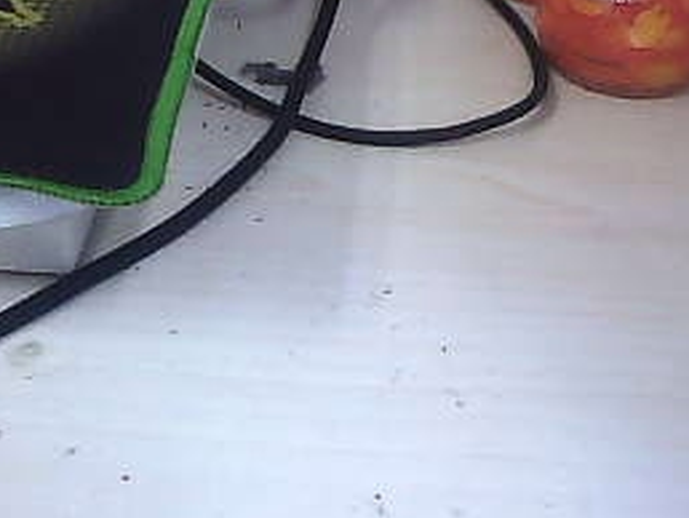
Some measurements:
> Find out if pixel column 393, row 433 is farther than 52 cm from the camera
no
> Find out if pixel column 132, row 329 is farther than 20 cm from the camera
yes
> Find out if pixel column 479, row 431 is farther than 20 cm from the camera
yes
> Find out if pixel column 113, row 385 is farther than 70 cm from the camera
no
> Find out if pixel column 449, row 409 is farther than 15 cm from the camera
yes
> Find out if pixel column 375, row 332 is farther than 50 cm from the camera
no
